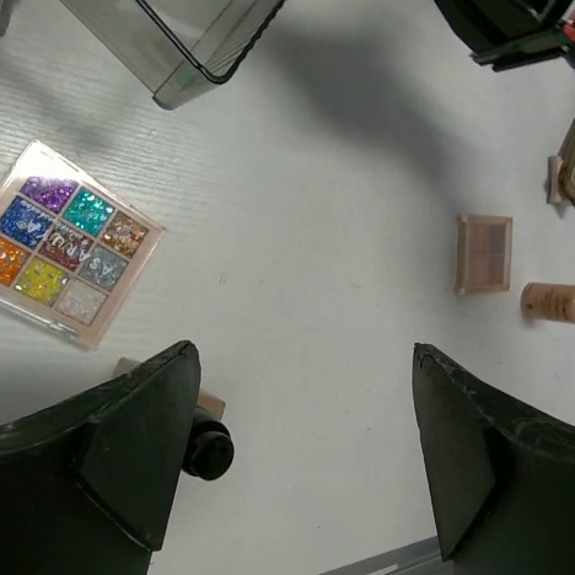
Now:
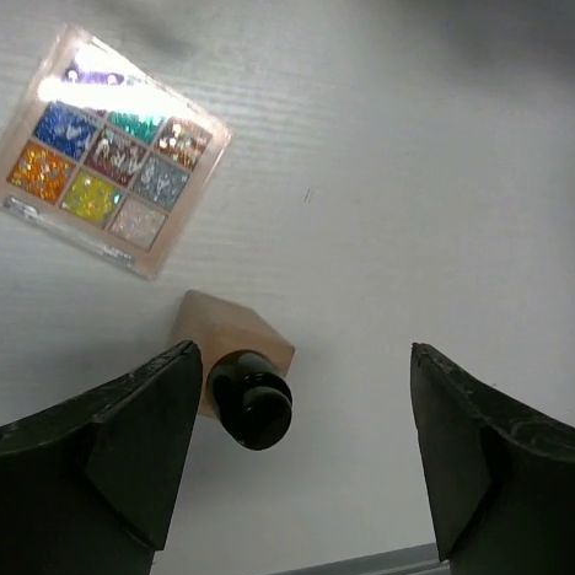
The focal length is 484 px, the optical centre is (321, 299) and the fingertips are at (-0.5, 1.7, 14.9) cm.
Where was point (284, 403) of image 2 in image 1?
[229, 443]
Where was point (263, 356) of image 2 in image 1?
[203, 409]
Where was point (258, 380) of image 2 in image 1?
[204, 427]
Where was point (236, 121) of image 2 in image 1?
[167, 218]
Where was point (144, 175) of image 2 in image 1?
[91, 262]
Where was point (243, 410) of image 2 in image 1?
[197, 451]
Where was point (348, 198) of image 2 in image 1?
[254, 280]
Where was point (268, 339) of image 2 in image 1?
[204, 396]
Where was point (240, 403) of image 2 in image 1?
[194, 445]
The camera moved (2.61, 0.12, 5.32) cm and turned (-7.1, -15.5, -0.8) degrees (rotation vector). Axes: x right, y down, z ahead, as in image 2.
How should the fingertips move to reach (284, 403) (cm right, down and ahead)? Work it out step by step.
Same point in image 1: (229, 443)
Lens distortion: small
With the camera's turn undone = (229, 443) rotated by (7.1, 15.5, 0.8) degrees = (360, 377)
Shift in x = 360 − 284 = 76 px
Pixels from centre = 360 − 321 = 39 px
Depth = (focal length × move right − pixels from centre × move ahead) ÷ shift = (484 × 2.61 − 39 × 5.32) ÷ 76 = (1263.24 − 207.48) ÷ 76 = 1055.76 ÷ 76 = 13.9 cm
Right of the camera = (x − centre x) × depth ÷ focal length = (284 − 321) × 13.9 ÷ 484 = -1.1 cm
Down from the camera = (y − centre y) × depth ÷ focal length = (403 − 299) × 13.9 ÷ 484 = 3.0 cm
From the fingertips = (right, down, depth) − fingertips = (-1.1, 3.0, 13.9) − (-0.5, 1.7, 14.9) = (-0.6, 1.3, -1.0) cm
Between the fingers? yes
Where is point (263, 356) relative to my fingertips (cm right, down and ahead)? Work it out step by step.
Same point in image 1: (203, 409)
Lens distortion: small
With the camera's turn undone = (203, 409) rotated by (7.1, 15.5, 0.8) degrees = (336, 344)
Shift in x = 336 − 263 = 73 px
Pixels from centre = 336 − 321 = 15 px
Depth = (focal length × move right − pixels from centre × move ahead) ÷ shift = (484 × 2.61 − 15 × 5.32) ÷ 73 = (1263.24 − 79.8) ÷ 73 = 1183.44 ÷ 73 = 16.2 cm
Right of the camera = (x − centre x) × depth ÷ focal length = (263 − 321) × 16.2 ÷ 484 = -1.9 cm
Down from the camera = (y − centre y) × depth ÷ focal length = (356 − 299) × 16.2 ÷ 484 = 1.9 cm
From the fingertips = (right, down, depth) − fingertips = (-1.9, 1.9, 16.2) − (-0.5, 1.7, 14.9) = (-1.4, 0.2, 1.3) cm
Between the fingers? maybe
